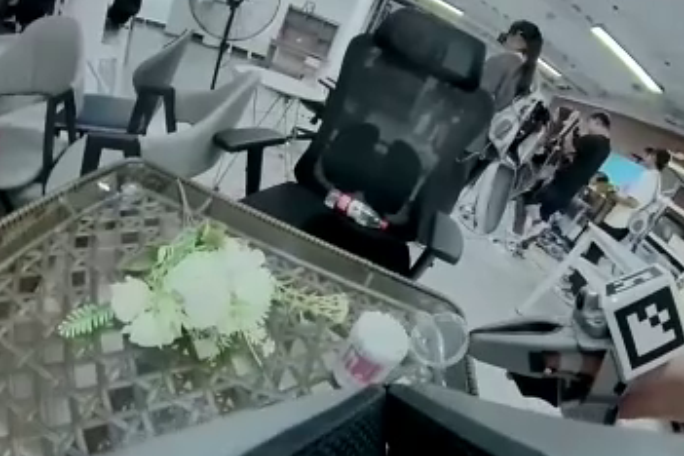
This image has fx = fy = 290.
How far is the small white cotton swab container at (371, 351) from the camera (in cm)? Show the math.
Actual span ≈ 5.5 cm
Opposite edges: (345, 341), (399, 368)
Span in the image = √((399 − 345)² + (368 − 341)²) = 60 px
Distance from the camera = focal length × actual span / span in the image = 290 × 5.5 / 60 = 26.6 cm
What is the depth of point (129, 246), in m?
0.293
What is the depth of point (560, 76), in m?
4.581
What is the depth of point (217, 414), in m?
0.215
